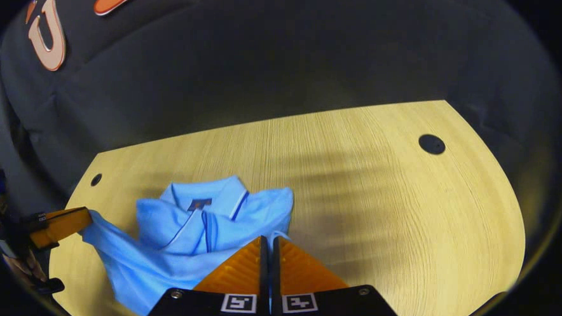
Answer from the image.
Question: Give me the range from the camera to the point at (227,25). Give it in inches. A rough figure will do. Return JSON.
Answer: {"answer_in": 9}

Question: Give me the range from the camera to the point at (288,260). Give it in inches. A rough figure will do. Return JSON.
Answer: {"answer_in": 4}

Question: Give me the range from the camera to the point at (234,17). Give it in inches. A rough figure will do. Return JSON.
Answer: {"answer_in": 9}

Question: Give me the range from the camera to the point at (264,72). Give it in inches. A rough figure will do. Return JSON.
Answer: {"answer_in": 13}

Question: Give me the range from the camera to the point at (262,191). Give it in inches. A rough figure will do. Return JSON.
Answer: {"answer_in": 12}

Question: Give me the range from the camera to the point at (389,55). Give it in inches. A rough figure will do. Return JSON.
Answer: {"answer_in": 11}

